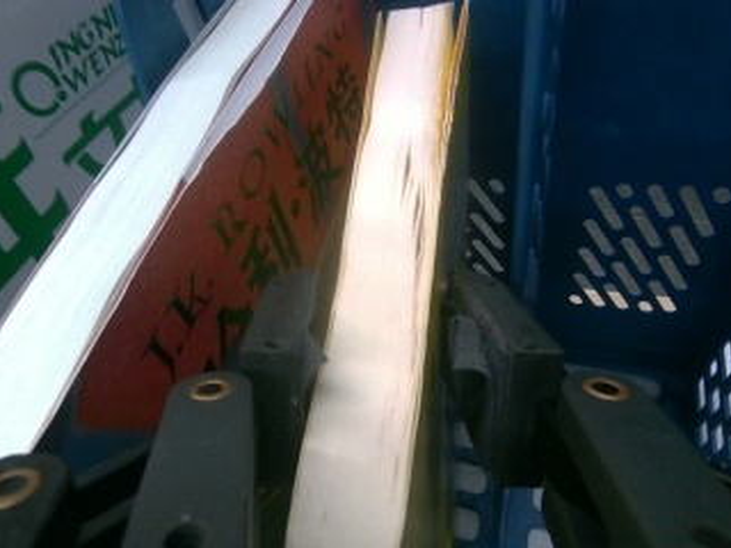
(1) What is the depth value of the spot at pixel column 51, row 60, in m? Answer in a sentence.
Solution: In camera coordinates, the spot at pixel column 51, row 60 has a depth of 0.143m.
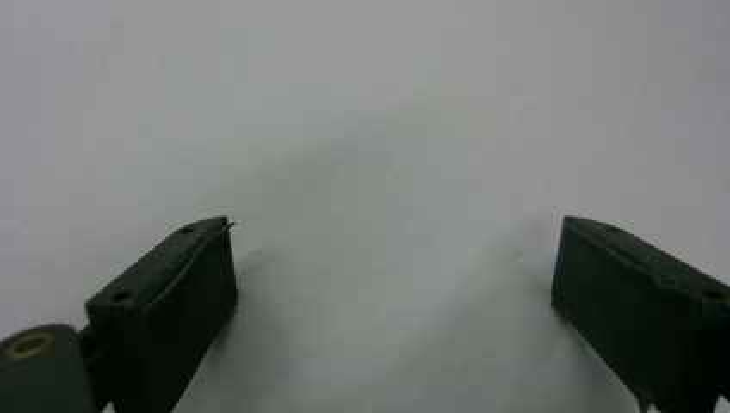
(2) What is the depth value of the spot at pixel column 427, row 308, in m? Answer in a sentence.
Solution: In camera coordinates, the spot at pixel column 427, row 308 has a depth of 0.099m.
